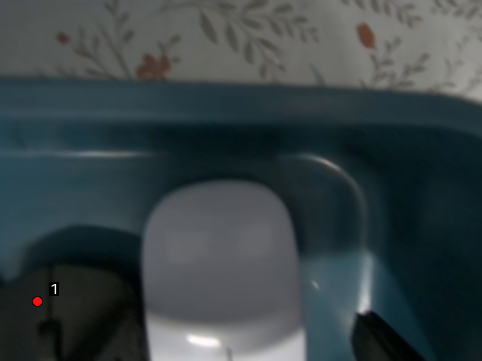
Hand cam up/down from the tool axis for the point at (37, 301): up
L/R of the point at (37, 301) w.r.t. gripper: left
